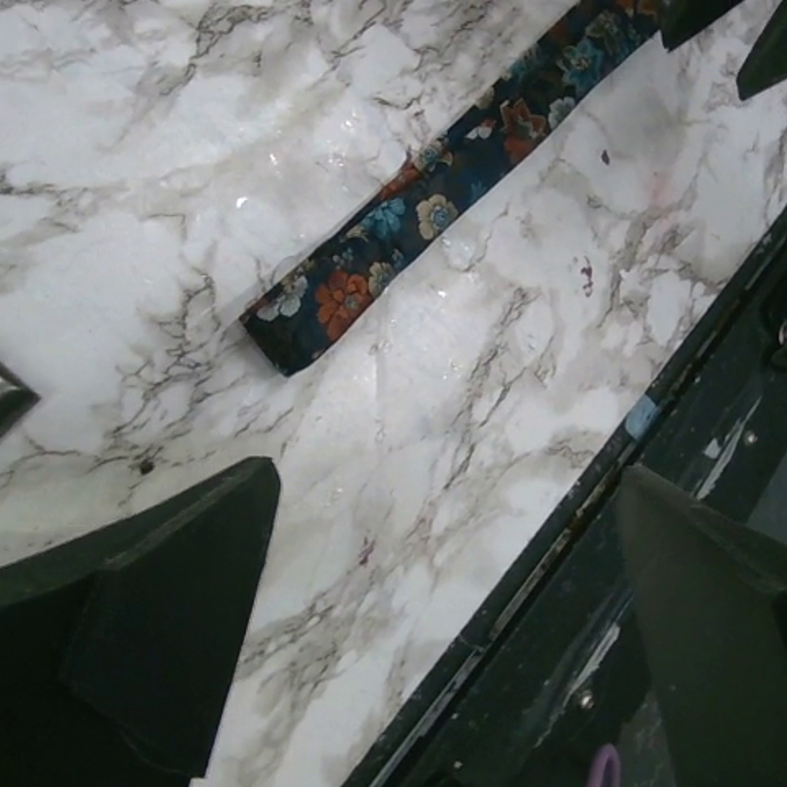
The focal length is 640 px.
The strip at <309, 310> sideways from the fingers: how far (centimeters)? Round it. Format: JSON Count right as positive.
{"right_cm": -6}
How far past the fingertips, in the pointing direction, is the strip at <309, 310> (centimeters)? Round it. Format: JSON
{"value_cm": 13}
